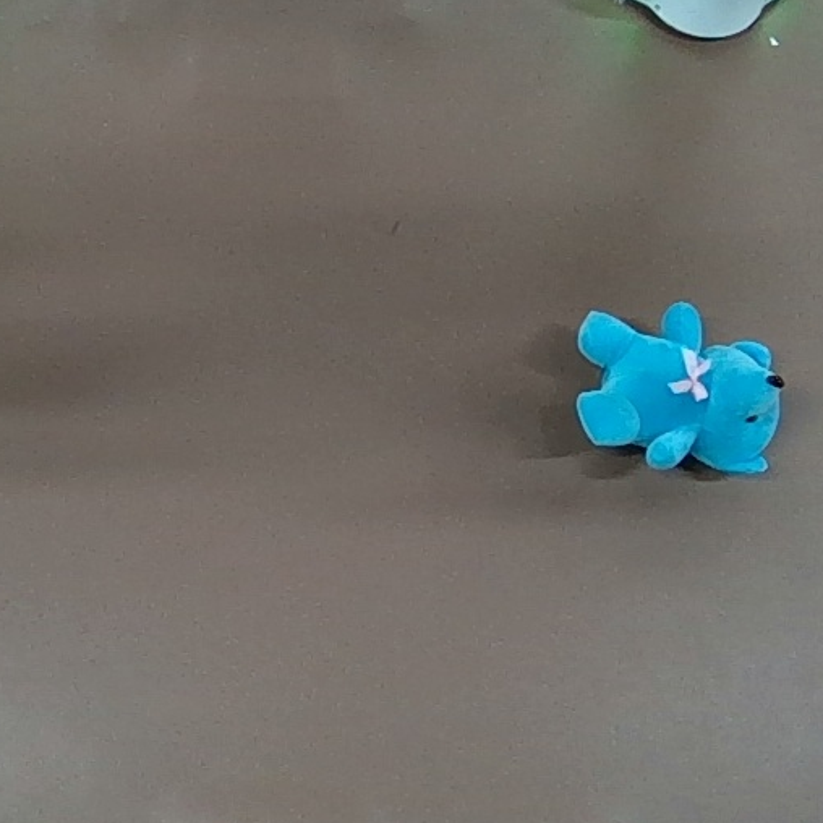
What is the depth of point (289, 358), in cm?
114.3
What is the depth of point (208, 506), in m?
1.09
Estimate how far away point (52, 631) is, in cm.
104.8
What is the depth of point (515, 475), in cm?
109.5
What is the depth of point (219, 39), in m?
1.28
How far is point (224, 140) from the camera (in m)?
1.24
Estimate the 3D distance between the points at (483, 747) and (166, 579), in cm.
34.2
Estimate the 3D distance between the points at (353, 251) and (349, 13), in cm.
31.3
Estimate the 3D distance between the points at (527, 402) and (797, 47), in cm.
56.6
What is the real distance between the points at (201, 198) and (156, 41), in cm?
21.8
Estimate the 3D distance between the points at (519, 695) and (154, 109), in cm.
75.8
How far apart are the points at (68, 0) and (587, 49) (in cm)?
63.1
